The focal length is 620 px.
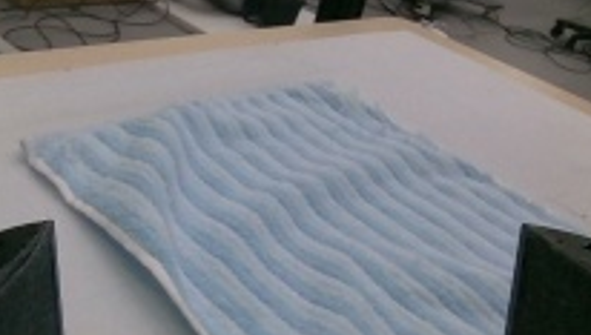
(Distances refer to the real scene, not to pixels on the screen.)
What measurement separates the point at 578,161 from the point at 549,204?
0.091 metres

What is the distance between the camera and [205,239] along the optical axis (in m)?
0.298

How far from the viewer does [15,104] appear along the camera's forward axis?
366 millimetres

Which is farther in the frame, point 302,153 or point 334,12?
point 334,12

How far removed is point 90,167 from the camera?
324 millimetres

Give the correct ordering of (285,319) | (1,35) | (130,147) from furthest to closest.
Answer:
(1,35)
(130,147)
(285,319)

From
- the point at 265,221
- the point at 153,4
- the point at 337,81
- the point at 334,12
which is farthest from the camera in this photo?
the point at 153,4

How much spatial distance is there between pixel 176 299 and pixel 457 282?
5.72 inches

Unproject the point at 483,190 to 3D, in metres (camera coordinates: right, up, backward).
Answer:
(0.117, -0.016, -0.411)

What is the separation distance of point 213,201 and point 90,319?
0.108 meters

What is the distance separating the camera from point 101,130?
35.7cm

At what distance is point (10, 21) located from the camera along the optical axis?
2126 millimetres

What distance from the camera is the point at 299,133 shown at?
0.421 meters

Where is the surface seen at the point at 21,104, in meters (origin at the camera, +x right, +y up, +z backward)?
(-0.167, 0.039, -0.368)

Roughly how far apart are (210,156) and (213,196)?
0.141 ft

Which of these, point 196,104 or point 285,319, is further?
point 196,104

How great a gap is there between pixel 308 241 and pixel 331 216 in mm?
30

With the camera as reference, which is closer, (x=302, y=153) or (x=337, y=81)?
(x=302, y=153)

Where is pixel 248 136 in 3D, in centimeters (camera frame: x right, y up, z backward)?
(-3.1, 1.9, -39.8)

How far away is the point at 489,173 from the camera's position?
0.432 m

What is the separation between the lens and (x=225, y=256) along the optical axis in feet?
0.951

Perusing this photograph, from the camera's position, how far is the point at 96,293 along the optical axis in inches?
9.76

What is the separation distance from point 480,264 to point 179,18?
2283 millimetres
